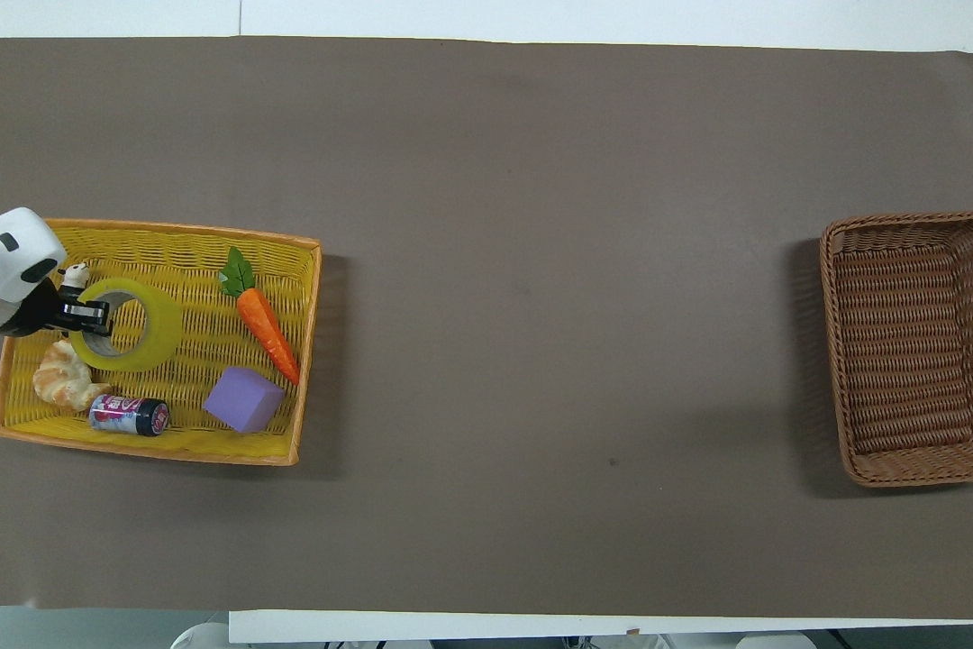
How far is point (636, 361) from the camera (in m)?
0.85
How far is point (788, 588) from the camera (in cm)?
82.0
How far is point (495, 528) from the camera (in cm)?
82.9
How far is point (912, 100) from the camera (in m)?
0.88
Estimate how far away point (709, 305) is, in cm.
85.3
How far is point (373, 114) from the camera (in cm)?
88.0
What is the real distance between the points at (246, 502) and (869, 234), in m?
0.91
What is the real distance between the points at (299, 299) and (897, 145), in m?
0.87
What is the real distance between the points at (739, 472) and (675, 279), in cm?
27.6
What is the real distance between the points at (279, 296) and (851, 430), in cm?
77.6
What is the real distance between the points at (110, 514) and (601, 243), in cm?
75.2
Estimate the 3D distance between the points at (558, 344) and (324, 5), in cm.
59.3
